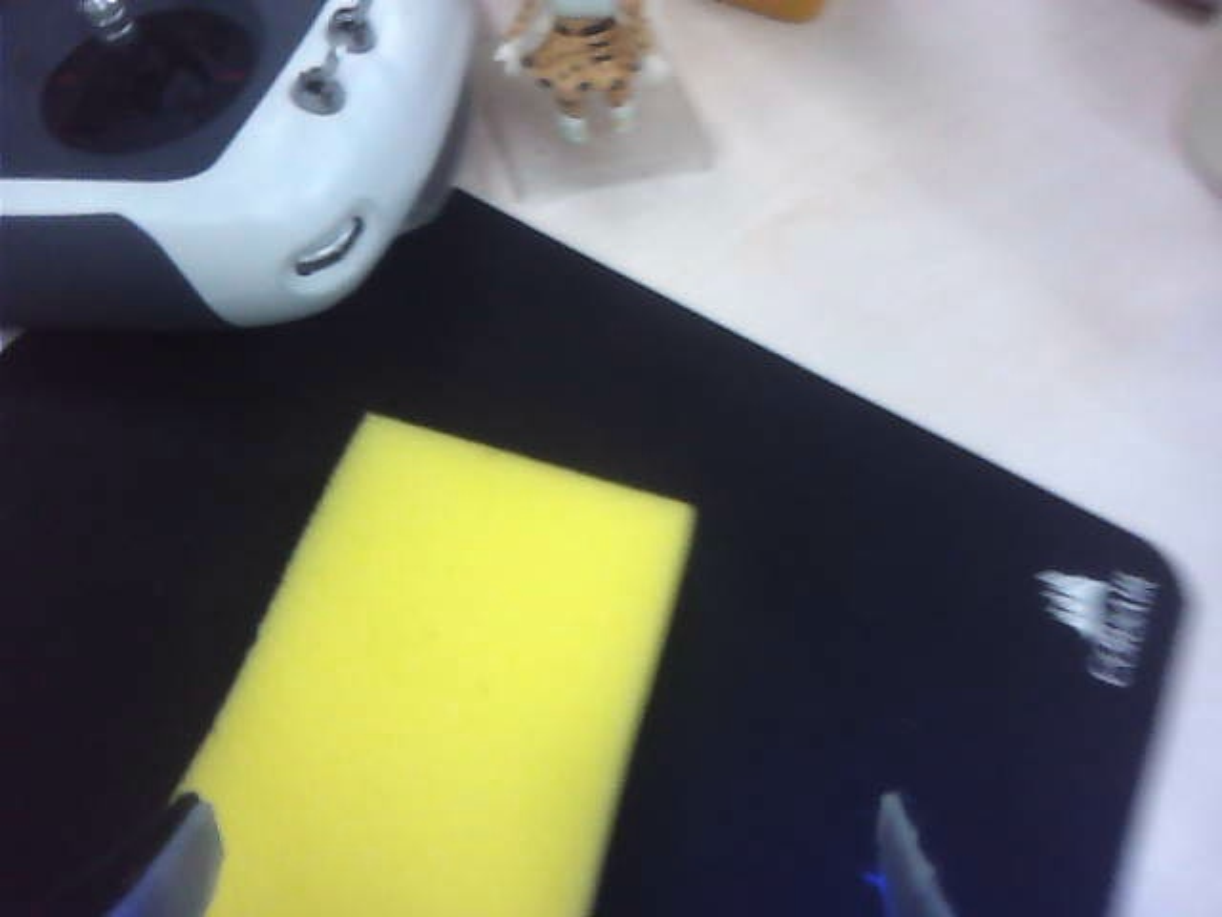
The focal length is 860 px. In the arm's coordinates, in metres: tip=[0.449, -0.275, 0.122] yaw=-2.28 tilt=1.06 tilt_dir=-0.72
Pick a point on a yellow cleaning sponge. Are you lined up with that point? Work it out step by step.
Yellow cleaning sponge: at (413, 755)
Going straight down, the gripper lands at: (557, 862)
Gap right in the image ~ -0.024 m
Gap up in the image ~ 0.015 m
Image right, in the arm's axes = (cos(yaw), sin(yaw)) = (cos(-2.28), sin(-2.28)) = (-0.651, -0.759)
Image up, in the arm's axes = (-sin(yaw), cos(yaw)) = (0.759, -0.651)
Move = gap right * image right + gap up * image up = -0.024 * (-0.651, -0.759) + 0.015 * (0.759, -0.651) = (0.027, 0.008) m
Goal = tip + move = (0.449, -0.275) + (0.027, 0.008) = (0.476, -0.267) m
Length of the move = sqrt(0.027**2 + 0.008**2) = 0.028 m
Lined up (within 0.02 m)? 0.028 >= 0.02, so no
